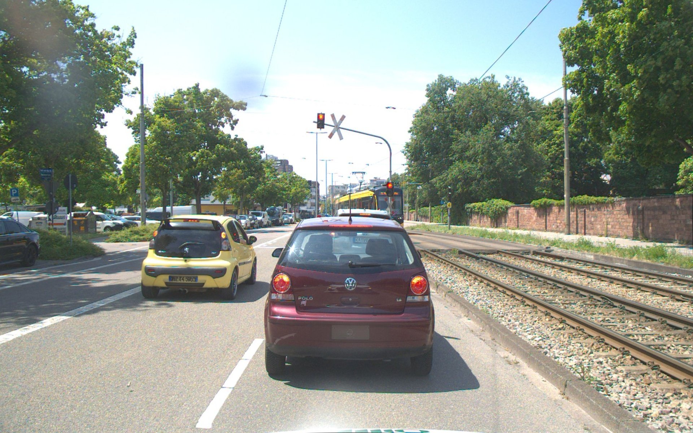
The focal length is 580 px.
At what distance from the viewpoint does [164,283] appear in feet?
30.9

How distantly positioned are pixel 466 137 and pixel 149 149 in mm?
39220

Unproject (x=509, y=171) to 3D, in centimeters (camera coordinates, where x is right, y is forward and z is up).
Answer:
(1774, 6585, 446)

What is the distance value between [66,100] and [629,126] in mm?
22088

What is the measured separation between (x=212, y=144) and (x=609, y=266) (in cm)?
3976

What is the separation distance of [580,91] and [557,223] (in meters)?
14.4

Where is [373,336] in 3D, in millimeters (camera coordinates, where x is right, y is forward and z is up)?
(188, 5093, -1031)

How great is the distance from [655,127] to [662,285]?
56.7 feet

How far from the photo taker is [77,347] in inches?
261

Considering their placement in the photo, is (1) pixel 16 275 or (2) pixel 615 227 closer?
(1) pixel 16 275

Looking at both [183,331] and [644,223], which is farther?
[644,223]

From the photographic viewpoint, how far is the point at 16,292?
11804 millimetres

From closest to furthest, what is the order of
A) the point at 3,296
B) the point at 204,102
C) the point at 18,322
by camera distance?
the point at 18,322 < the point at 3,296 < the point at 204,102

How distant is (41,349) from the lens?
637 cm

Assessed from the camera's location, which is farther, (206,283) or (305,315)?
(206,283)

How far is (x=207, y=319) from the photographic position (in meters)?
8.33

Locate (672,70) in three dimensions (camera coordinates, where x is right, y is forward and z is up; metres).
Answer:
(10.96, 19.90, 4.64)

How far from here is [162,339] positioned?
6.96 meters

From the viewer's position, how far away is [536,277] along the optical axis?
14.5m

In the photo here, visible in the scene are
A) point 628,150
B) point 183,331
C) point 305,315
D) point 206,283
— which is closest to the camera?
point 305,315

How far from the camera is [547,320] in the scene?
8673mm

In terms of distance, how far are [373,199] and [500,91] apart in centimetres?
3265

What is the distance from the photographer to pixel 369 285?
517cm
